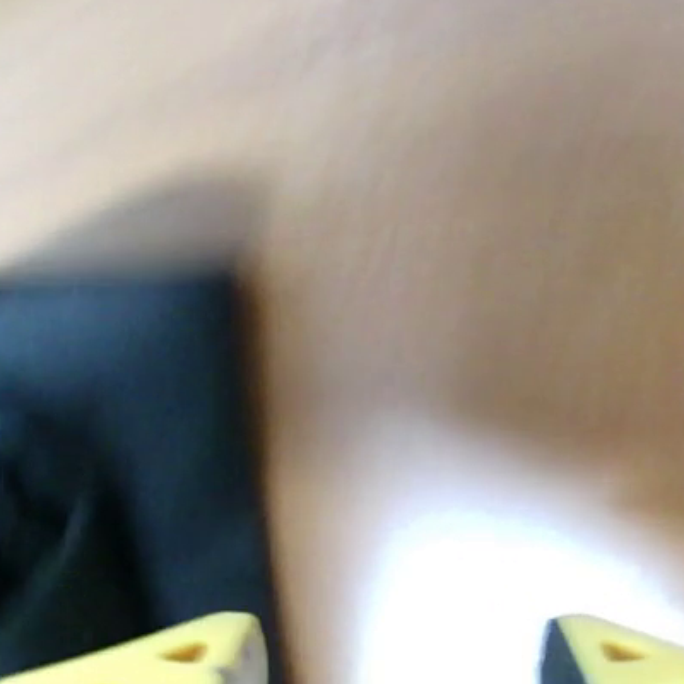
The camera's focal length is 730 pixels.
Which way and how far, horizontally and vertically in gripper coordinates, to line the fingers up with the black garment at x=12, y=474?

10.3cm to the left, 3.0cm down

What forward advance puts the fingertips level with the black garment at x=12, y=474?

About 5.4cm

